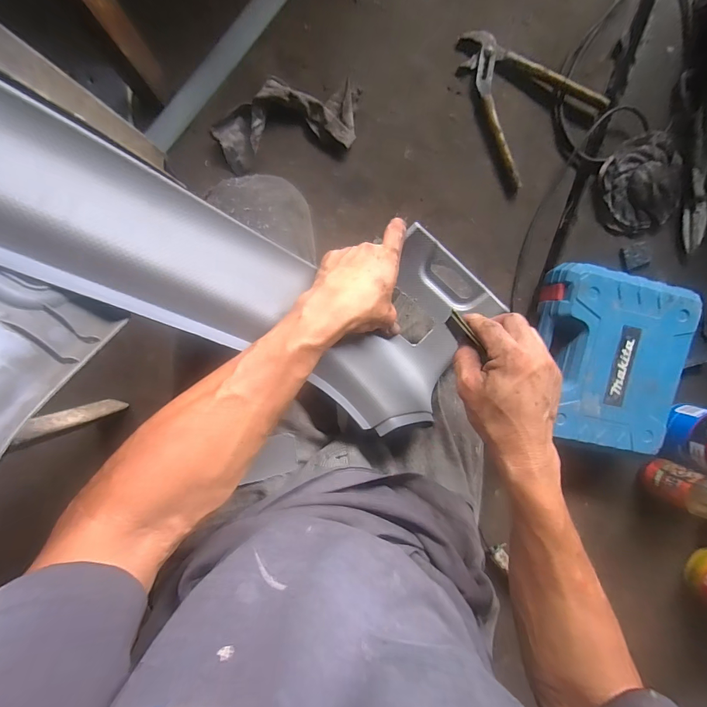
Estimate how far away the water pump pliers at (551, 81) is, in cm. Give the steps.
Opposite edges: (466, 32), (516, 192)
Real size parallel to the image plane ≈ 26.9 cm
Apparent size = √((516 − 466)² + (192 − 32)²) = 168 px
Focal length ≈ 360 px
Depth = focal length × real size ÷ apparent size = 360 × 26.9 ÷ 168 = 57.6 cm
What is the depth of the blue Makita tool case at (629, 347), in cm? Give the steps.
Opposite edges: (622, 271), (578, 442)
Real size parallel to the image plane ≈ 29.5 cm
Apparent size = √((622 − 578)² + (442 − 271)²) = 177 px
Depth = focal length × real size ÷ apparent size = 360 × 29.5 ÷ 177 = 60.0 cm
